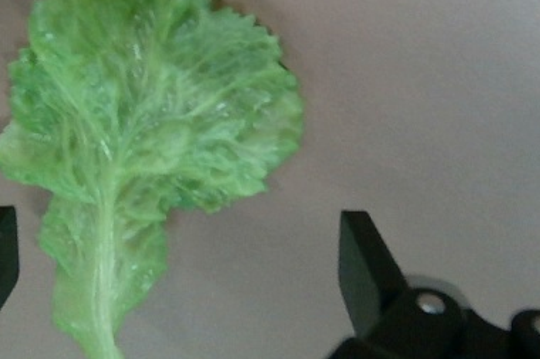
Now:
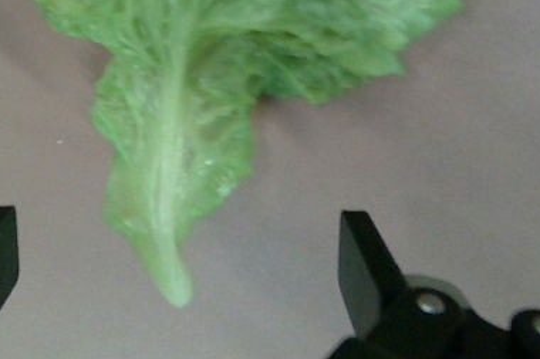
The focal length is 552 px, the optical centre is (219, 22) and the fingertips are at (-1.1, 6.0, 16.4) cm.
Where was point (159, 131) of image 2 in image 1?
[96, 250]
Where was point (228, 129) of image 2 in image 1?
[147, 239]
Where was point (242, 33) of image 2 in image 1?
[154, 174]
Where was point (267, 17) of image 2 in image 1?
[172, 165]
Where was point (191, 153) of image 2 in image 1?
[120, 263]
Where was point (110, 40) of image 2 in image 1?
[54, 185]
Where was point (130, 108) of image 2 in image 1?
[71, 233]
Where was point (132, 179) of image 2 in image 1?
[75, 289]
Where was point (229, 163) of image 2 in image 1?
[149, 265]
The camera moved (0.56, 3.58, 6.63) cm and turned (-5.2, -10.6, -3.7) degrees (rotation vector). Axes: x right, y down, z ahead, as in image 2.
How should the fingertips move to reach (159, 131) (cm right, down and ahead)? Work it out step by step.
Match in image 1: (96, 250)
Lens distortion: small
Corrected for the turn = (96, 250) rotated by (5.2, 10.6, 3.7) degrees = (190, 184)
Parallax in y = 184 - 131 = 53 px
Pixels from centre = 184 - 22 = 162 px
Depth = (focal length × move down - pixels from centre × move ahead) / parallax = (552 × 3.58 - 162 × 6.63) / 53 = (1976.16 - 1074.06) / 53 = 902.1 / 53 = 17.0 cm
Right of the camera = (x - centre x) × depth / focal length = (159 - 219) × 17.0 / 552 = -1.8 cm
Down from the camera = (y - centre y) × depth / focal length = (131 - 22) × 17.0 / 552 = 3.4 cm
From the fingertips = (right, down, depth) - fingertips = (-1.8, 3.4, 17.0) - (-1.1, 6.0, 16.4) = (-0.7, -2.6, 0.6) cm
If I closed now, would that point be between the fingertips? no
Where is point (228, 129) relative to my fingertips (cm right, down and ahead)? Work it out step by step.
Match in image 1: (147, 239)
Lens distortion: small
Corrected for the turn = (147, 239) rotated by (5.2, 10.6, 3.7) degrees = (238, 180)
Parallax in y = 180 - 129 = 51 px
Pixels from centre = 180 - 22 = 158 px
Depth = (focal length × move down - pixels from centre × move ahead) / parallax = (552 × 3.58 - 158 × 6.63) / 51 = (1976.16 - 1047.54) / 51 = 928.62 / 51 = 18.2 cm
Right of the camera = (x - centre x) × depth / focal length = (228 - 219) × 18.2 / 552 = 0.3 cm
Down from the camera = (y - centre y) × depth / focal length = (129 - 22) × 18.2 / 552 = 3.5 cm
From the fingertips = (right, down, depth) - fingertips = (0.3, 3.5, 18.2) - (-1.1, 6.0, 16.4) = (1.4, -2.5, 1.8) cm
If I closed now, would that point be between the fingertips? no
